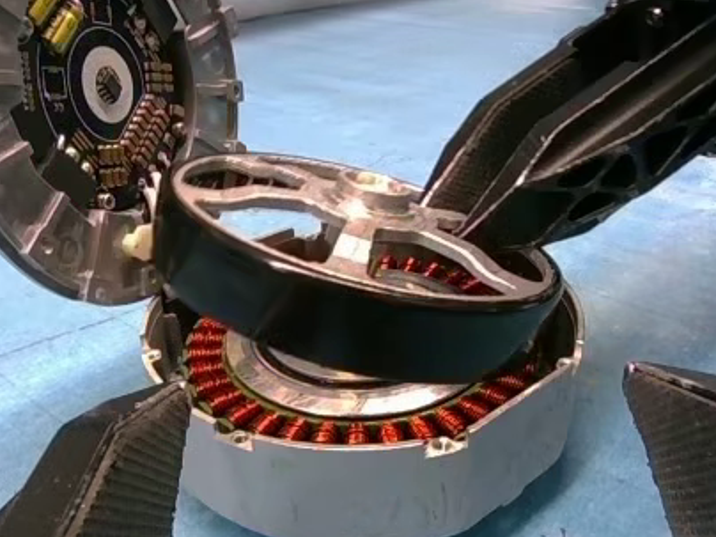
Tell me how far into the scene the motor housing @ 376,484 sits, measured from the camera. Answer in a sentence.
The depth of the motor housing @ 376,484 is 11.2 centimeters.

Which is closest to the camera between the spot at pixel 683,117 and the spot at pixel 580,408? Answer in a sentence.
Comparing the spot at pixel 683,117 with the spot at pixel 580,408, the nearer to the camera is the spot at pixel 683,117.

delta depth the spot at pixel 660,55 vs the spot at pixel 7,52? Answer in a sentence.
The range offset of the spot at pixel 660,55 beyond the spot at pixel 7,52 is 2.5 centimeters.

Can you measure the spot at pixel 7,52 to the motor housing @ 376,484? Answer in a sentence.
The Euclidean distance from the spot at pixel 7,52 to the motor housing @ 376,484 measures 9.4 centimeters.

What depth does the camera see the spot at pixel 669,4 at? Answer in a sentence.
The camera's distance to the spot at pixel 669,4 comes out to 15.1 centimeters.

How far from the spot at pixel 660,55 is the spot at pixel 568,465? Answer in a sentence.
From the spot at pixel 568,465 to the spot at pixel 660,55 it is 8.4 centimeters.

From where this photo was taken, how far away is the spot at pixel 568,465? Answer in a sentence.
Measured from the camera, the spot at pixel 568,465 is 14.3 centimeters away.

